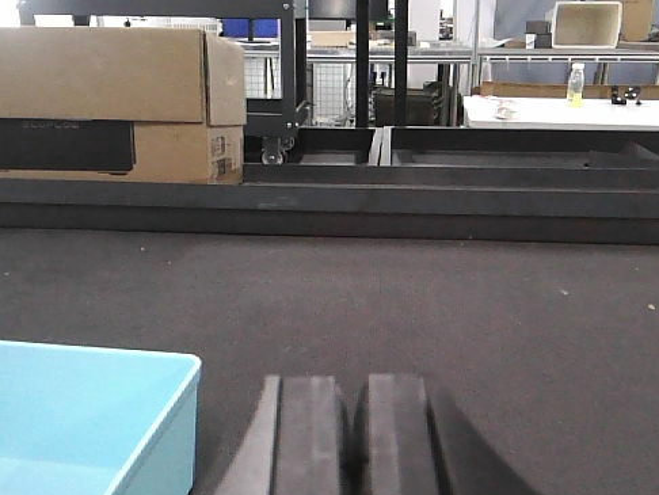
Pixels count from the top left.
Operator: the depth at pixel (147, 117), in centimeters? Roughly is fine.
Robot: Depth: 95 cm.
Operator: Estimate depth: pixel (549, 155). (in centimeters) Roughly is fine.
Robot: Around 172 cm.
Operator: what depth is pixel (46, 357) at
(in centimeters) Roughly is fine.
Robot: Somewhere near 49 cm.
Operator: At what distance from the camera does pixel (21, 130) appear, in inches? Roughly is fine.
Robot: Estimated at 39 in.
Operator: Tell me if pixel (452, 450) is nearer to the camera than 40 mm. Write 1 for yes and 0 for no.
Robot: 0
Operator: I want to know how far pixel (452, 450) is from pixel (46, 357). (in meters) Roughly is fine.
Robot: Looks like 0.47 m.
